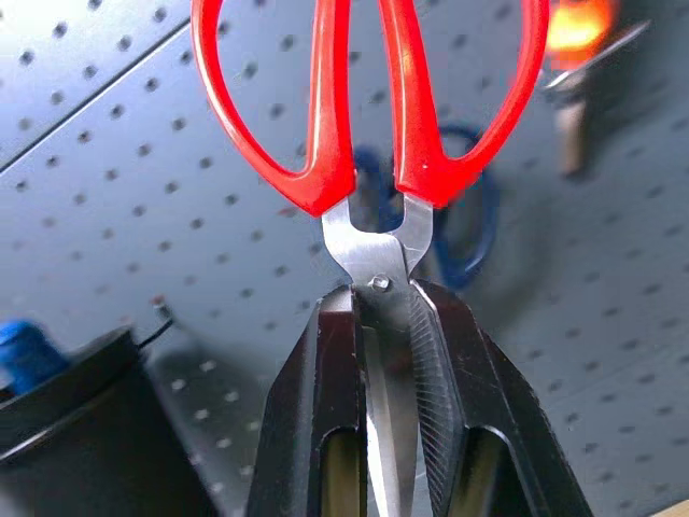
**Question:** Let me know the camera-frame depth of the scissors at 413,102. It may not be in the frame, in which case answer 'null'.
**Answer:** 9.4 cm.

